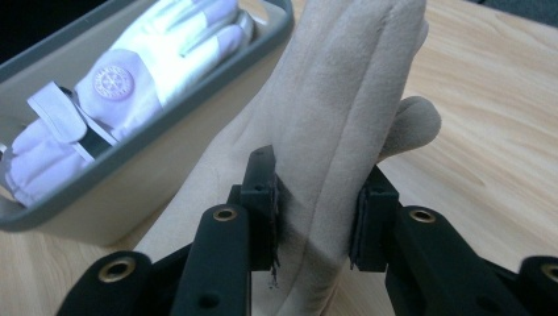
Q: Output the position of the round embossed emblem relative to the camera: x, y, z in inches, axes x right, y up, z backward.
A: [-5.4, 2.4, -9.2]
